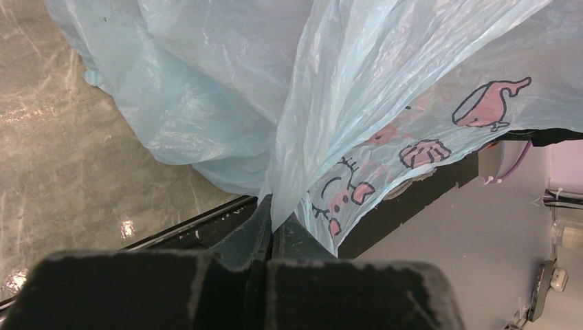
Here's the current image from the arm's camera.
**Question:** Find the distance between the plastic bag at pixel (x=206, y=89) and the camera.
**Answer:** 20.0cm.

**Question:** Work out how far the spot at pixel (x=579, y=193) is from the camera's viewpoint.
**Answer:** 66.3cm.

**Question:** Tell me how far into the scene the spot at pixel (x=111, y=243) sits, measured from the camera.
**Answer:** Looks like 21.9cm.

